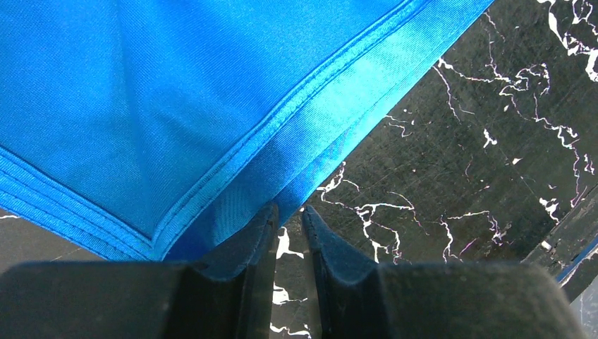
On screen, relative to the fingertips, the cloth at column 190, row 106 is higher.
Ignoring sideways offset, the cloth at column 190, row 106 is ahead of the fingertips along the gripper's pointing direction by 0.6 in.
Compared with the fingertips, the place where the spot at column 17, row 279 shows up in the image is lower.
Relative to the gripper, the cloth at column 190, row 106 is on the left.
